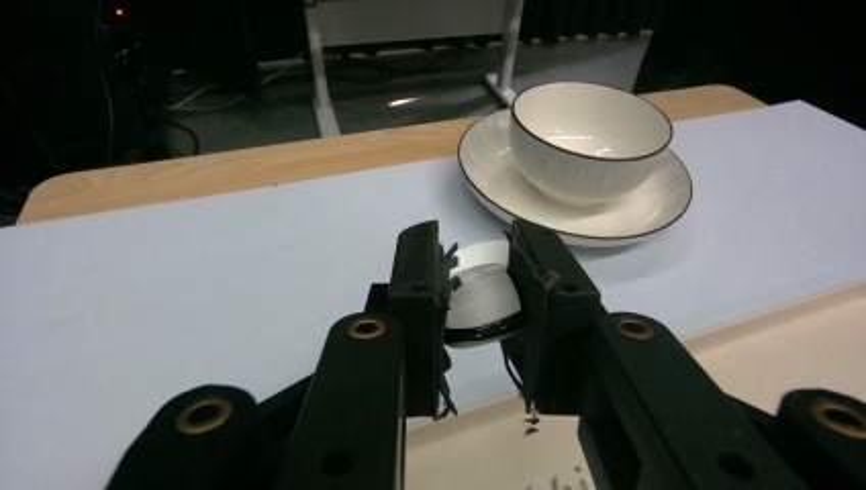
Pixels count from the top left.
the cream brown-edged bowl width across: 10.8 cm.
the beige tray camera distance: 26.6 cm.
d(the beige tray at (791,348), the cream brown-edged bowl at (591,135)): 20.2 cm.
